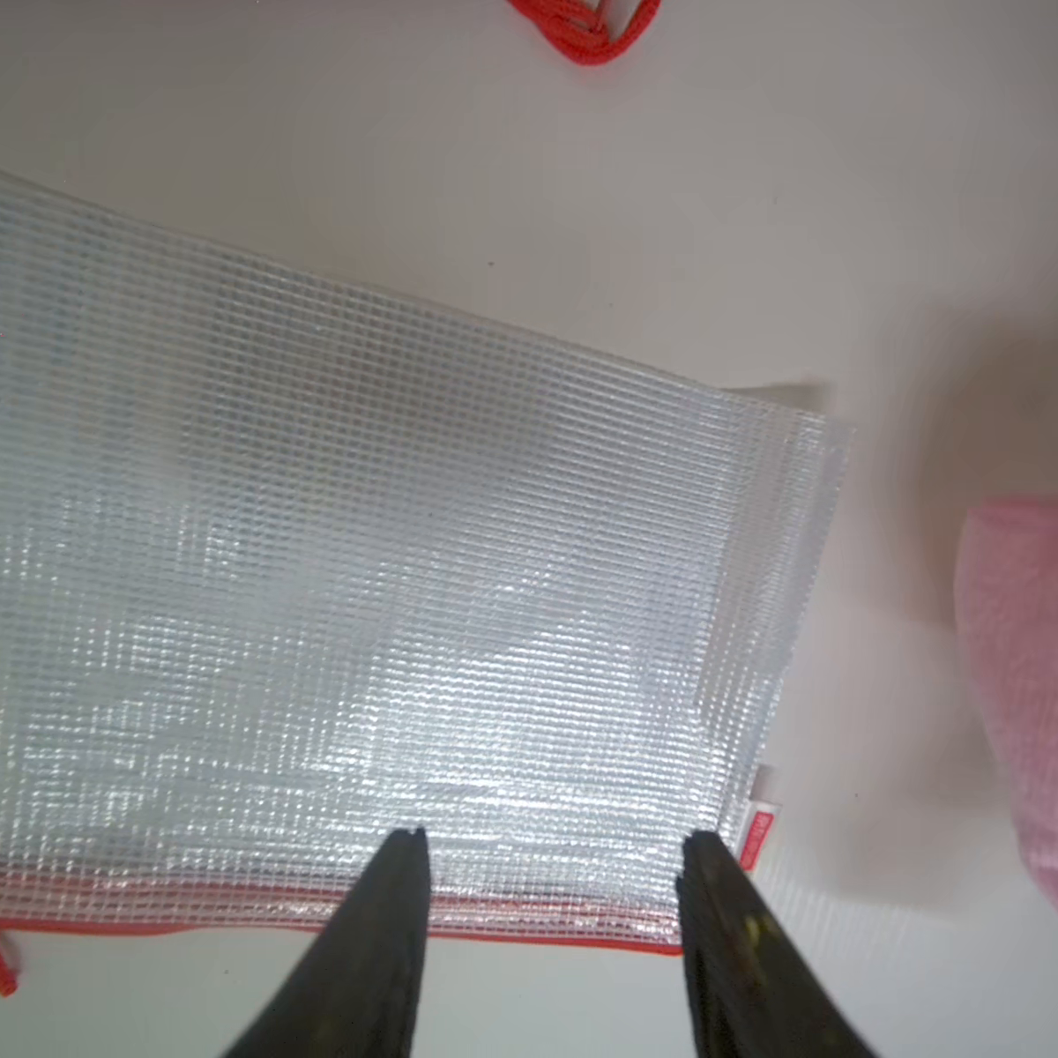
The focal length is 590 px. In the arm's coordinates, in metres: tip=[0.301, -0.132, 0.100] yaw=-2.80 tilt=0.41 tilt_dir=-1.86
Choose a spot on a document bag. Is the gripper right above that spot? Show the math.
Document bag: at (308, 596)
Going straight down, the gripper lands at: (485, 662)
Offset right in the picture ≈ -0.050 m
Offset up in the picture ≈ 0.022 m
Picture right, in the arm's axes = (cos(yaw), sin(yaw)) = (cos(-2.80), sin(-2.80)) = (-0.942, -0.335)
Picture up, in the arm's axes = (-sin(yaw), cos(yaw)) = (0.335, -0.942)
Move = offset right * picture right + offset up * picture up = -0.050 * (-0.942, -0.335) + 0.022 * (0.335, -0.942) = (0.054, -0.004) m
Goal = tip + move = (0.301, -0.132) + (0.054, -0.004) = (0.355, -0.136) m
Length of the move = sqrt(0.054^2 + (-0.004)^2) = 0.054 m
Lined up (within 0.02 m)? 0.054 >= 0.02, so no
